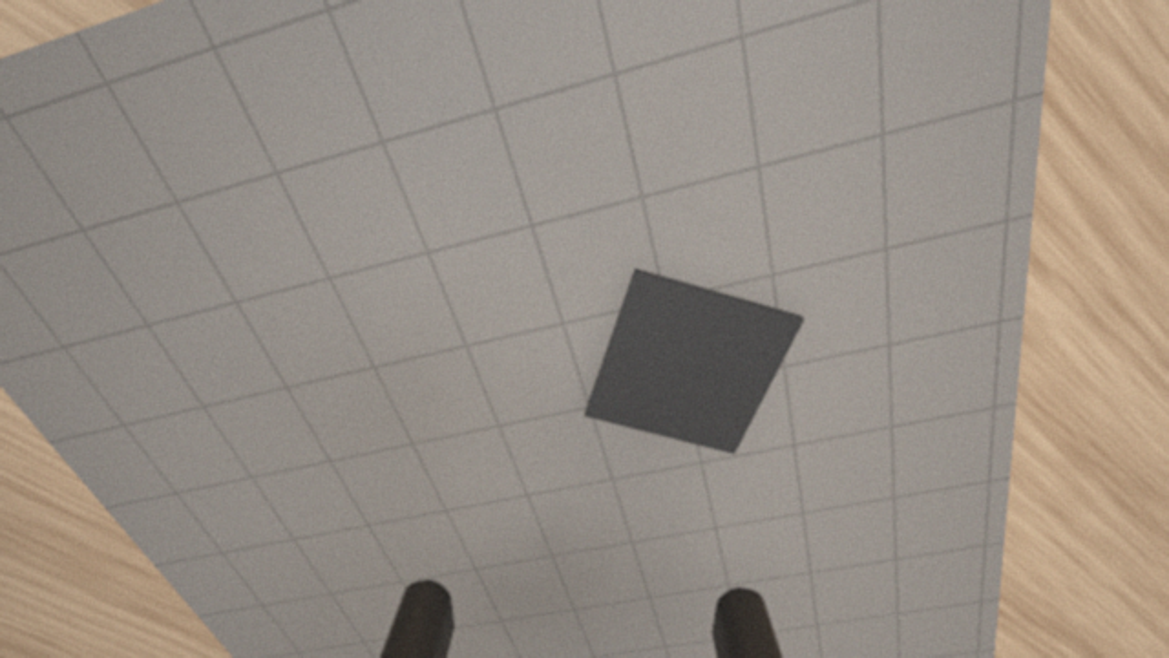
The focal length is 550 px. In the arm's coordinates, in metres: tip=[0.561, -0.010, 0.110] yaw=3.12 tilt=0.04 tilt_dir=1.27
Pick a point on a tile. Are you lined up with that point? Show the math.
Tile: at (689, 362)
Spot straight below the gripper: (591, 358)
Error right in the image ~ 0.028 m
Error up in the image ~ 0.001 m
Image right, in the arm's axes = (cos(yaw), sin(yaw)) = (cos(3.12), sin(3.12)) = (-1.000, 0.022)
Image up, in the arm's axes = (-sin(yaw), cos(yaw)) = (-0.022, -1.000)
Move = error right * image right + error up * image up = 0.028 * (-1.000, 0.022) + 0.001 * (-0.022, -1.000) = (-0.028, 0.000) m
Goal = tip + move = (0.561, -0.010) + (-0.028, 0.000) = (0.533, -0.010) m
Length of the move = sqrt((-0.028)**2 + 0.000**2) = 0.028 m
Lined up (within 0.02 m)? 0.028 >= 0.02, so no
